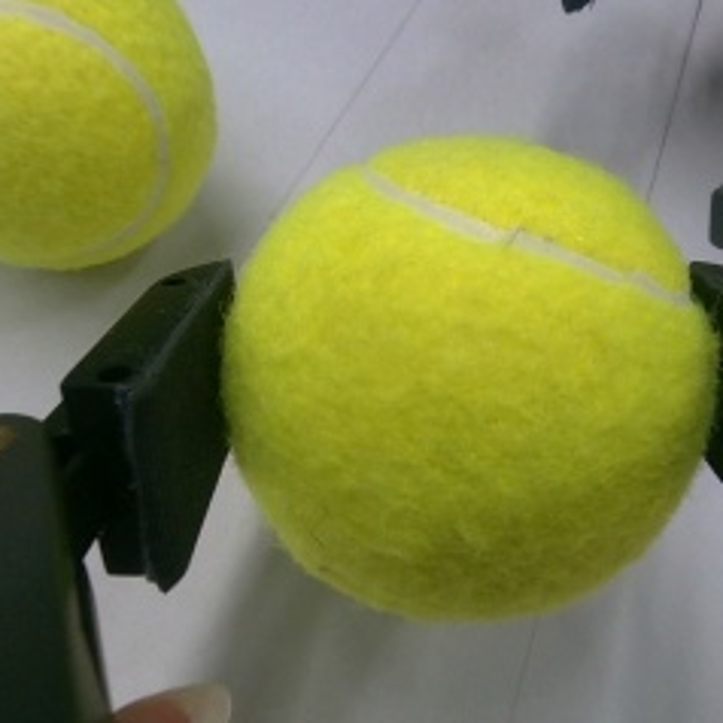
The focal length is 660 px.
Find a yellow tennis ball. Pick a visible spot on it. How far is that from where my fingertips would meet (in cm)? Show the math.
Where the fingertips would meet: at (474, 376), depth ≈ 11.2 cm
Yellow tennis ball: at (472, 338), depth ≈ 7.4 cm
Ahead = object depth - fingertip depth = 7.4 - 11.2 = -3.8 cm
Right of the fingertips ≈ -0.4 cm
Down from the fingertips ≈ -0.5 cm
Total distance = sqrt(ahead^2 + right^2 + down^2) = sqrt((-3.8)^2 + (-0.4)^2 + (-0.5)^2) = 3.9 cm
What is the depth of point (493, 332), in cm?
7.4
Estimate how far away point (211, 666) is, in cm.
11.8
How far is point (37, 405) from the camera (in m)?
0.14
